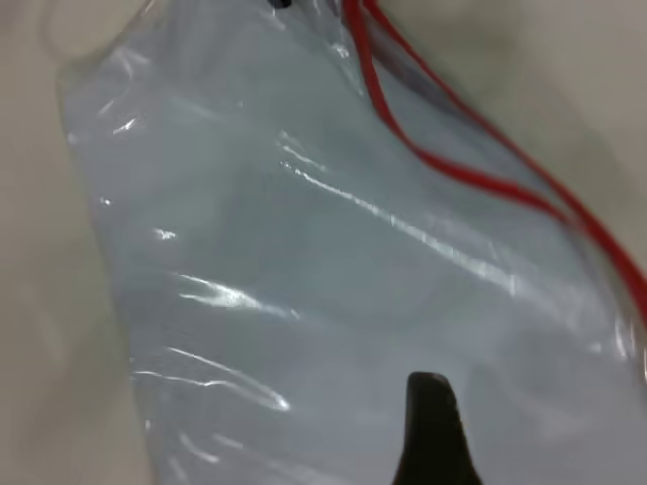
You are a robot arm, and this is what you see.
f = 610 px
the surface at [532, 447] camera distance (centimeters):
25.4
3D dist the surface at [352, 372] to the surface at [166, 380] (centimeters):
9.4
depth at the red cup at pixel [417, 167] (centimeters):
No red cup in this image
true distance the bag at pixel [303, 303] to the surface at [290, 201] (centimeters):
5.1
